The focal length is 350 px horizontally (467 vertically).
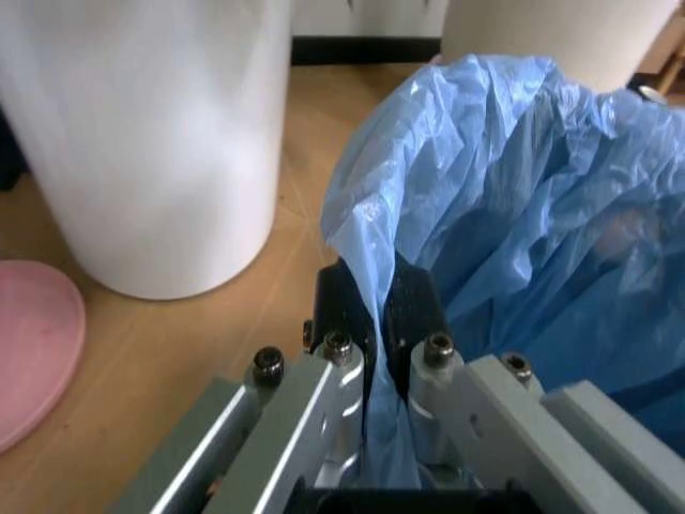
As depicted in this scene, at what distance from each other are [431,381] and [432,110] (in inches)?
3.35

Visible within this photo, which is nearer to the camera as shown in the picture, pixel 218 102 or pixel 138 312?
pixel 218 102

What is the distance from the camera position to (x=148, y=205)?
412mm

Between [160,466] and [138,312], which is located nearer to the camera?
[160,466]

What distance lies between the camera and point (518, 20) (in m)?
0.622

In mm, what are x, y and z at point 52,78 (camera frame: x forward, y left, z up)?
(319, 268, 125)

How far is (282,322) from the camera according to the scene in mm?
548

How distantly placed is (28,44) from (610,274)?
466 millimetres

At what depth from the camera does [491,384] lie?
7.1 centimetres

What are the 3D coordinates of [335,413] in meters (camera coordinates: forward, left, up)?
(0.085, 0.001, -0.029)

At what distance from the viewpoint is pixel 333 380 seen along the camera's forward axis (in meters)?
0.083

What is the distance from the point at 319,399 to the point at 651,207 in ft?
0.638

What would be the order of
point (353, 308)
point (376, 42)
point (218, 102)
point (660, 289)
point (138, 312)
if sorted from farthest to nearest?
1. point (376, 42)
2. point (138, 312)
3. point (218, 102)
4. point (660, 289)
5. point (353, 308)

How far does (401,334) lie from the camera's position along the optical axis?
0.095 meters

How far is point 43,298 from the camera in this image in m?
0.466

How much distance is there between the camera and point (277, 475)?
0.204 feet

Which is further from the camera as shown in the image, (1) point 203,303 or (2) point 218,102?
(1) point 203,303

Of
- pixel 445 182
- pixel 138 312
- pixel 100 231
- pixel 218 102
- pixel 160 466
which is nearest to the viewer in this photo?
pixel 160 466

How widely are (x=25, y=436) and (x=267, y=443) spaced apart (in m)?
0.506

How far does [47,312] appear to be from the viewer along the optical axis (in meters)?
0.461

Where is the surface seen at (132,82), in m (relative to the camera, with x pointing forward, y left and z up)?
(0.326, 0.198, 0.124)

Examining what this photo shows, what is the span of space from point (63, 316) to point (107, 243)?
0.103m

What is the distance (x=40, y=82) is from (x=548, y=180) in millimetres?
430
